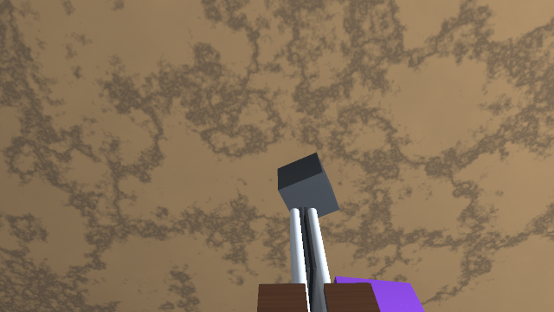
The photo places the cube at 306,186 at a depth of 23.9 centimetres.
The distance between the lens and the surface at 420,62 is 23.7 centimetres.
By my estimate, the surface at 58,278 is 32.9 centimetres from the camera.
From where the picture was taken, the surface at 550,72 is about 24.1 centimetres away.
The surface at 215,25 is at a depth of 22.5 centimetres.
